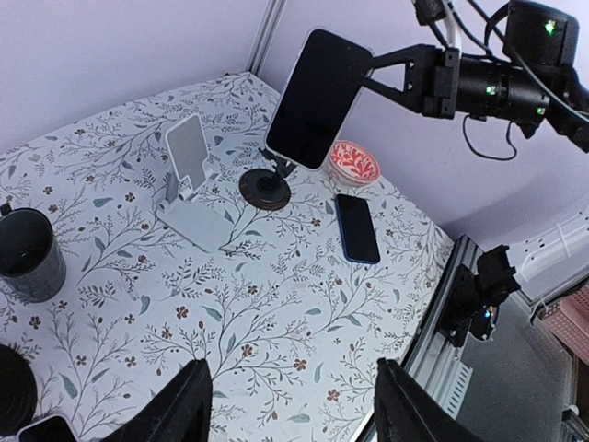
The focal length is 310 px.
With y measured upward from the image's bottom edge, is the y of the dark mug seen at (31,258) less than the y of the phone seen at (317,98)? yes
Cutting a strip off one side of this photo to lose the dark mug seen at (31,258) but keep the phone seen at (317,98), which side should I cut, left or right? left
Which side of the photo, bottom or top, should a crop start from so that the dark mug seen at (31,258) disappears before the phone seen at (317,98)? bottom
